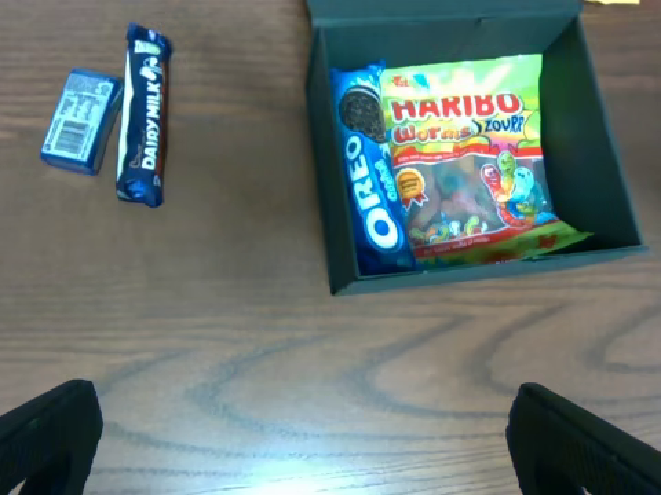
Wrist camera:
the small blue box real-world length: 8 cm
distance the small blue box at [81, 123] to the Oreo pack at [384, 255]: 25 cm
